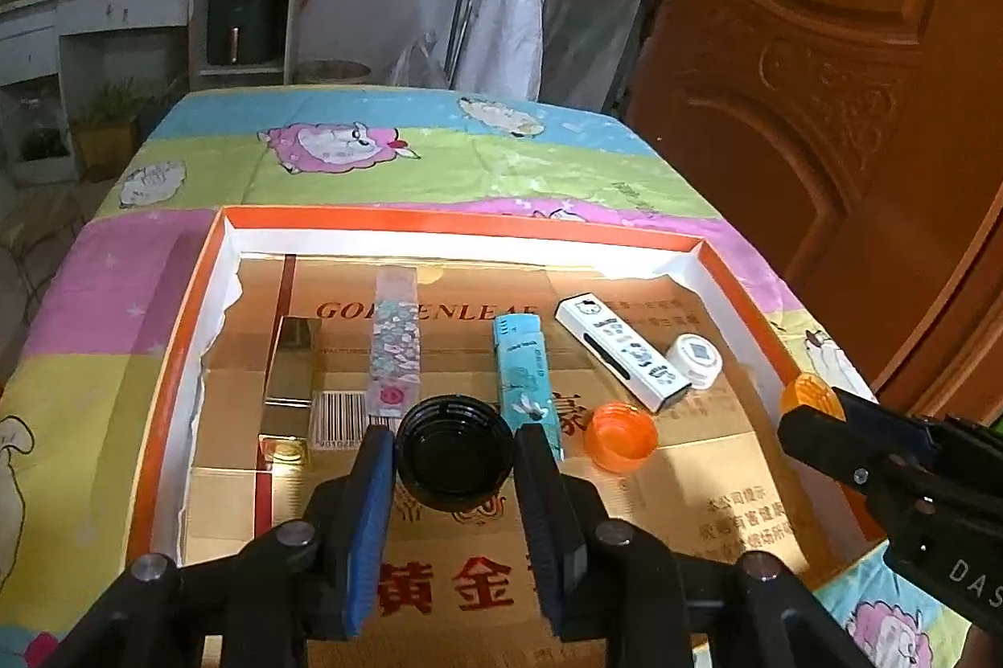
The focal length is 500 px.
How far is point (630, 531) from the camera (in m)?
0.076
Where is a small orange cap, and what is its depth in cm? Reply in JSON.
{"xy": [620, 436], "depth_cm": 19.4}
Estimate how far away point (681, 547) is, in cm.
17.1
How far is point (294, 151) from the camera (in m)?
0.367
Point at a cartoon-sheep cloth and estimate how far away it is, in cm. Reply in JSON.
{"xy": [334, 150], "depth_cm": 37.7}
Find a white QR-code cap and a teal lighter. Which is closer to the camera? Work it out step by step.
White QR-code cap: pixel (696, 358), depth ≈ 23.3 cm
Teal lighter: pixel (524, 373), depth ≈ 20.7 cm
Compare the depths: 20.7 < 23.3
Answer: teal lighter
